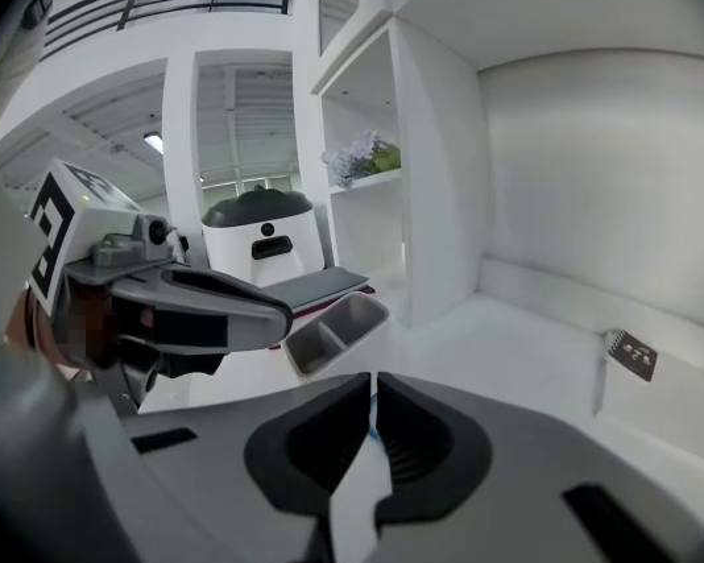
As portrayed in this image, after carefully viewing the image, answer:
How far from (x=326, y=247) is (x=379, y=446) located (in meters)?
1.107

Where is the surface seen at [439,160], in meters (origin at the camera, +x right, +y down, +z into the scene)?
(0.129, -0.184, 0.254)

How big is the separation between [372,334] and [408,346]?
115 mm

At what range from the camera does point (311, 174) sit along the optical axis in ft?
4.009

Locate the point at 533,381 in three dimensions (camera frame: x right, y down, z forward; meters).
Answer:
(0.228, 0.132, 0.180)

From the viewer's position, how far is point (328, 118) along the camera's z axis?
0.397 meters

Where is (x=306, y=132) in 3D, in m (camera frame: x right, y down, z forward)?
(-0.324, -0.988, 1.143)

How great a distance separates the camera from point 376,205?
528mm

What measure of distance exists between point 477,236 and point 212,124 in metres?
3.745

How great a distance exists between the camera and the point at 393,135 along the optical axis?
1.589 feet

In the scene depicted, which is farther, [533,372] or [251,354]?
[251,354]

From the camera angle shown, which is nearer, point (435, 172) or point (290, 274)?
point (435, 172)

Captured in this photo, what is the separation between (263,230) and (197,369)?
717mm

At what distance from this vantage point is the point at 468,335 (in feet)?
0.956

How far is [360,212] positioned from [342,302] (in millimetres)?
309

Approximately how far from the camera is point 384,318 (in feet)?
0.738

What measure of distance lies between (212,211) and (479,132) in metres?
0.935

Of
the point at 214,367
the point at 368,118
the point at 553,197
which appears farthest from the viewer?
the point at 368,118

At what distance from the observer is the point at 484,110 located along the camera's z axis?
0.277 m

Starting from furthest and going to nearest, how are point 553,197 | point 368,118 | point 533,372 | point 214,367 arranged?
point 368,118, point 553,197, point 533,372, point 214,367

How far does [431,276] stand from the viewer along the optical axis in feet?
1.028

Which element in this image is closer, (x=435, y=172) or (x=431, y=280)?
(x=435, y=172)

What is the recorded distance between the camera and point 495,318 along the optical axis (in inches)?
12.39
